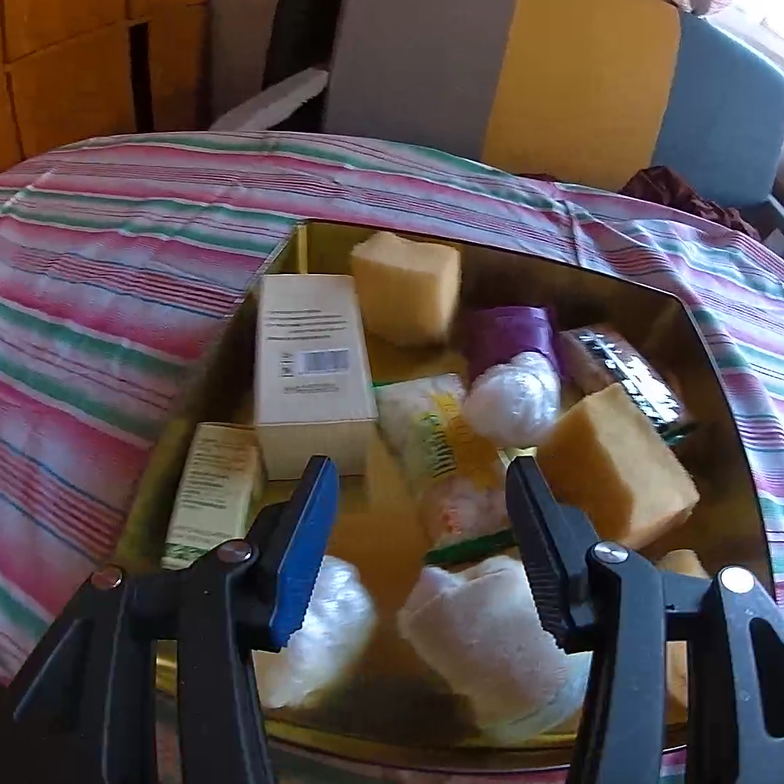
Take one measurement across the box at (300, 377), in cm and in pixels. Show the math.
Actual span ≈ 5.1 cm
Edges: (255, 377), (370, 377)
Apparent span = 370 - 255 = 115 px
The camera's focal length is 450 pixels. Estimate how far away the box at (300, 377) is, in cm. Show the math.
Depth = focal length · actual span / apparent span = 450 · 5.1 / 115 = 20.0 cm
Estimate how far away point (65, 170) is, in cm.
42.0
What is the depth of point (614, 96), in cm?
78.8
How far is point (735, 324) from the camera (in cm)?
37.4
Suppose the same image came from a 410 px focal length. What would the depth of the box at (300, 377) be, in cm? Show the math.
Depth = focal length · actual span / apparent span = 410 · 5.1 / 115 = 18.2 cm
